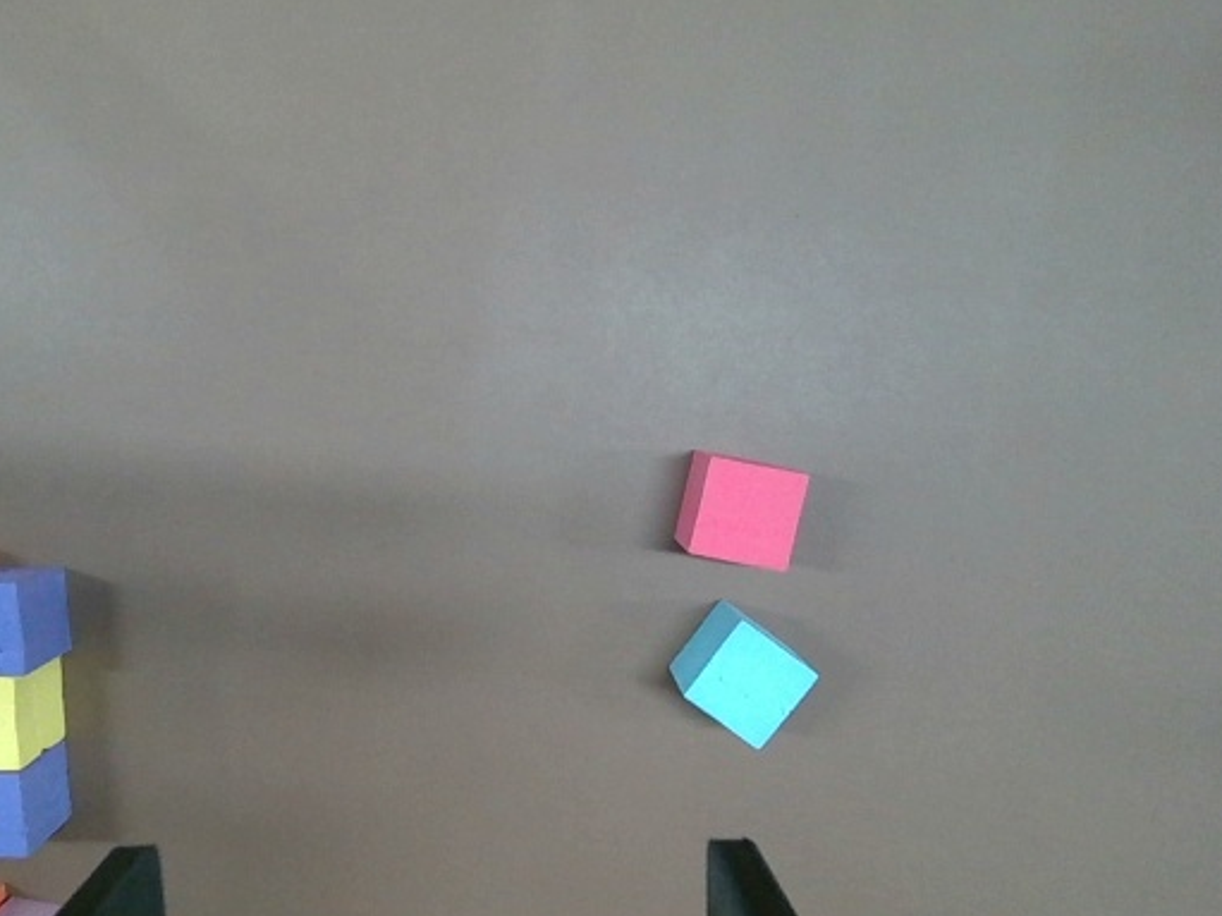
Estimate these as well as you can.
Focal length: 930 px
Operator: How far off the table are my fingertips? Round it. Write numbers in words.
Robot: forty-five centimetres
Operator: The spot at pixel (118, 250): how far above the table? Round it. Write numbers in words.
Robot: zero centimetres
